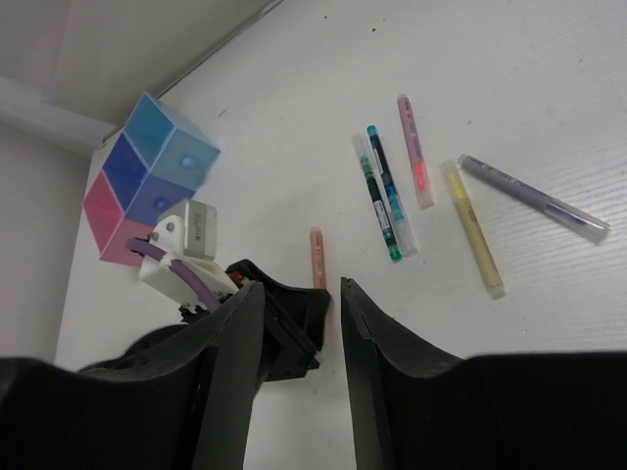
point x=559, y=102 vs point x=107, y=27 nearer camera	point x=559, y=102
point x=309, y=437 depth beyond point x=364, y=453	266 millimeters
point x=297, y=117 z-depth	476 millimeters
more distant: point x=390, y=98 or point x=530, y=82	point x=390, y=98
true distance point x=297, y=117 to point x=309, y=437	353 millimeters
